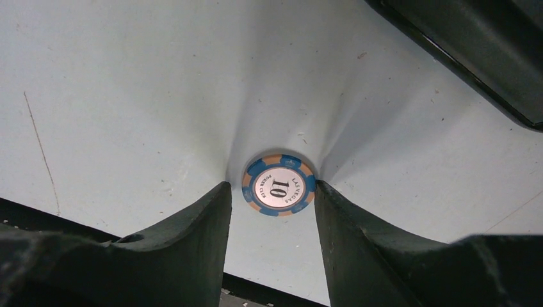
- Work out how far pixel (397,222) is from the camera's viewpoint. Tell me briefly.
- 16.5 centimeters, roughly.
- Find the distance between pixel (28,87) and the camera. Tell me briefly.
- Depth: 12.3 centimeters.
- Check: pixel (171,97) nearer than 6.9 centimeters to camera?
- No
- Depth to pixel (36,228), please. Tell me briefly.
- I'd say 16.6 centimeters.
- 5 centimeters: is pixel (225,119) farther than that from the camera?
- Yes
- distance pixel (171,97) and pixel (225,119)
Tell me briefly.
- About 2.6 centimeters, straight-line.
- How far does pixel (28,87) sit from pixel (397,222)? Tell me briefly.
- Looks like 20.3 centimeters.
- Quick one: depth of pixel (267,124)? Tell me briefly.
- 13.2 centimeters.
